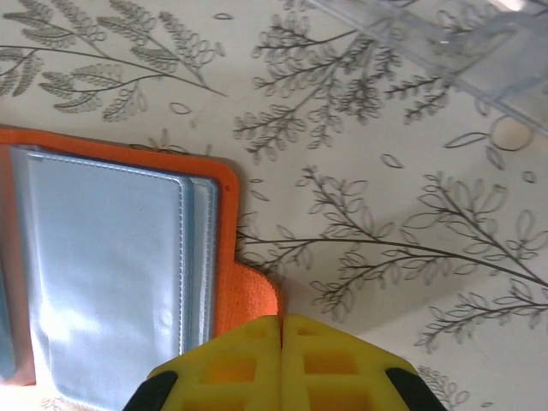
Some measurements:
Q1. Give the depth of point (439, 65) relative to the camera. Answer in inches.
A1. 3.1 inches

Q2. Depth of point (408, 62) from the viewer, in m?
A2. 0.080 meters

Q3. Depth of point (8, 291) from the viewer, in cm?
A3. 12.2 centimeters

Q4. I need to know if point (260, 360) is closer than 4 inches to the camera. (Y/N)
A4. Y

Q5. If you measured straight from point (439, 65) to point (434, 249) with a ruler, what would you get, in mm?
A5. 47 millimeters

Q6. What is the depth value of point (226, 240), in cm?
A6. 10.1 centimeters

